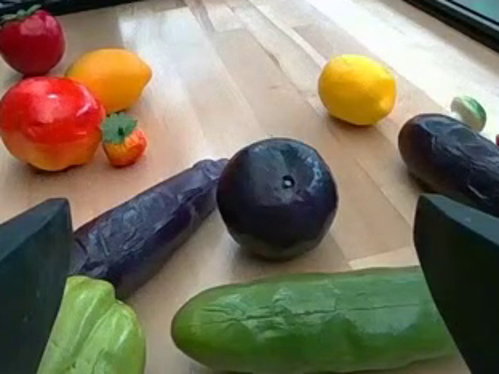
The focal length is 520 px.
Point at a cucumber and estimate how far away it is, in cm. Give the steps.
Location: (307, 318)
Edges: (307, 273), (316, 373)
Apparent span = √((316 - 307)² + (373 - 273)²) = 100 px
Real span ≈ 4.2 cm
Depth = focal length × real span / apparent span = 520 × 4.2 / 100 = 21.8 cm
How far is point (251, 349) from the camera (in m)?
0.221
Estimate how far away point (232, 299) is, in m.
0.229
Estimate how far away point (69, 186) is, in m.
0.375
